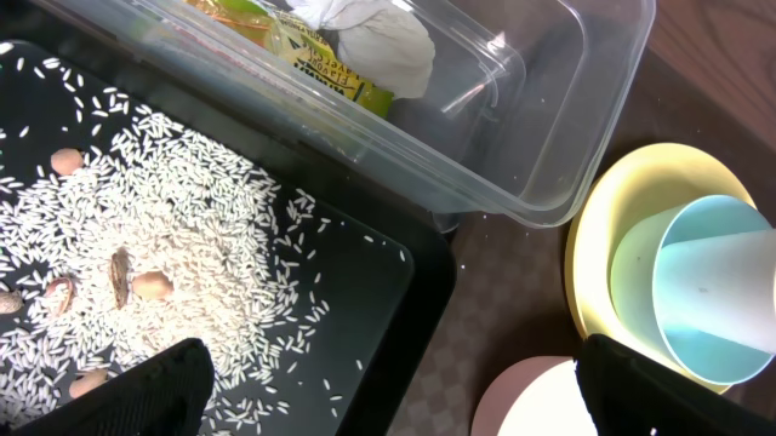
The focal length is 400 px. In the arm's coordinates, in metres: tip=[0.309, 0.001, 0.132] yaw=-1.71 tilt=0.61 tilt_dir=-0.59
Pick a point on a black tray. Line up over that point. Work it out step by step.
Black tray: at (400, 307)
Where the gripper would land: (318, 297)
Offset right in the image ≈ 0.049 m
Offset up in the image ≈ -0.006 m
Image right, in the arm's axes = (cos(yaw), sin(yaw)) = (cos(-1.71), sin(-1.71)) = (-0.139, -0.990)
Image up, in the arm's axes = (-sin(yaw), cos(yaw)) = (0.990, -0.139)
Move = offset right * image right + offset up * image up = 0.049 * (-0.139, -0.990) + (-0.006) * (0.990, -0.139) = (-0.013, -0.048) m
Goal = tip + move = (0.309, 0.001) + (-0.013, -0.048) = (0.296, -0.047) m
Distance to move = sqrt((-0.013)^2 + (-0.048)^2) = 0.050 m
Lined up before moving (within 0.02 m)? 0.050 >= 0.02, so no
